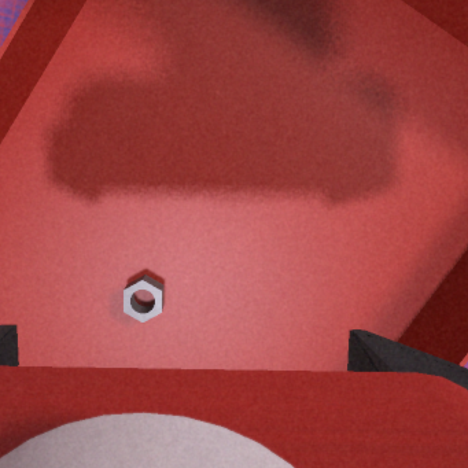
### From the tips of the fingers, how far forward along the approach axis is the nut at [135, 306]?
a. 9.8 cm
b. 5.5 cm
a

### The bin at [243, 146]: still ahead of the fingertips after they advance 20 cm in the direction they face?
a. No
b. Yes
a

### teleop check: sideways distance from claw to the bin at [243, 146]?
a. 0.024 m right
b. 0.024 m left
a

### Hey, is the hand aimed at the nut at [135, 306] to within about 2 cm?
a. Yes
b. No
b

